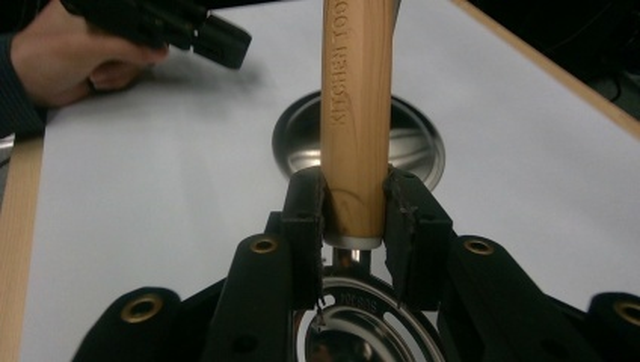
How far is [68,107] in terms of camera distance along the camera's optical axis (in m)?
0.30

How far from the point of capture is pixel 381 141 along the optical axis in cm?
9.6

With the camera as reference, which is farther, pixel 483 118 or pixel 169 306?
pixel 483 118

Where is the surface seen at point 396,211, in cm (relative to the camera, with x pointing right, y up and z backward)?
(2.0, -0.8, -8.6)

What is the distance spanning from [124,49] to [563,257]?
36.4cm

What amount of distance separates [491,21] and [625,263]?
0.37 meters

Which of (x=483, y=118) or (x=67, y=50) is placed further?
(x=483, y=118)

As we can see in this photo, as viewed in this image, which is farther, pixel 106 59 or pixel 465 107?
pixel 465 107

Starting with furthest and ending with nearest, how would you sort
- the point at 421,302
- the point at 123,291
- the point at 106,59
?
the point at 106,59 → the point at 123,291 → the point at 421,302

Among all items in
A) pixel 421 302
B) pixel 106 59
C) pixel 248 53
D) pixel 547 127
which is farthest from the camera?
pixel 248 53

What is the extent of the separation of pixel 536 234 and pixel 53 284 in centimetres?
32.8

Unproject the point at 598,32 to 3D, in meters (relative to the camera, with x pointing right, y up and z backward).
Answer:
(1.006, 0.535, -1.176)

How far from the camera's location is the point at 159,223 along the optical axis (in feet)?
0.76

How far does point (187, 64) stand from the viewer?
0.34m

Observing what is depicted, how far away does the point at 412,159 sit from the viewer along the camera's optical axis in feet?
0.89

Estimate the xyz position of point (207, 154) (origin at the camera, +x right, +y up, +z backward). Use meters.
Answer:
(-0.093, 0.022, -0.272)

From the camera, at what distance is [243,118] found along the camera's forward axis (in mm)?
300

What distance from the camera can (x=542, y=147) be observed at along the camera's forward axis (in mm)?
295

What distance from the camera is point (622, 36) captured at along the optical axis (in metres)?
1.30

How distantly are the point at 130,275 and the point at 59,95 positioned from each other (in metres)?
0.19

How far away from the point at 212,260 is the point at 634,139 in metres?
0.39

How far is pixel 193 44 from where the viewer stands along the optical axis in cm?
26.4

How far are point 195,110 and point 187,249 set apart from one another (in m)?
0.14
